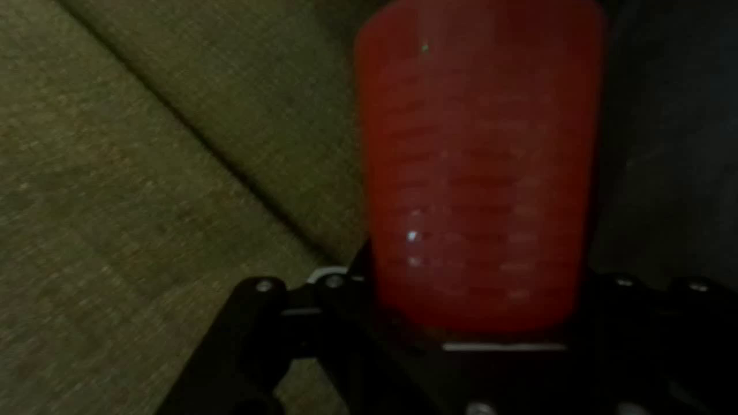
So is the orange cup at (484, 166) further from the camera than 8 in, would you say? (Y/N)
N
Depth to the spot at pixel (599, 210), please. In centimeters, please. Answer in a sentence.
The distance between the lens and the spot at pixel (599, 210) is 16.6 cm.
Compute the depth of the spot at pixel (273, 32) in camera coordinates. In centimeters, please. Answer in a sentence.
From where the picture was taken, the spot at pixel (273, 32) is about 20.6 cm away.
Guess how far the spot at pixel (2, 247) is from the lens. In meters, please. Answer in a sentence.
The spot at pixel (2, 247) has a depth from the camera of 0.147 m.
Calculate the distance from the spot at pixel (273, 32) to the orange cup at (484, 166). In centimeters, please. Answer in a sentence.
The distance from the spot at pixel (273, 32) to the orange cup at (484, 166) is 14.5 cm.
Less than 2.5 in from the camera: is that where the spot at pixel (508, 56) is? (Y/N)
N
